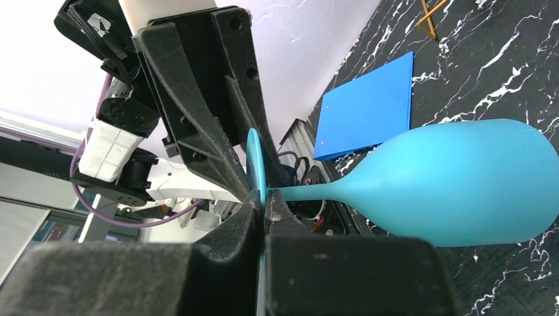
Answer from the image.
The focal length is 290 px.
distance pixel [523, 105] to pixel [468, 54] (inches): 4.6
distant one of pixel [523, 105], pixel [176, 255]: pixel [523, 105]
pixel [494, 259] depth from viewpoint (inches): 11.3
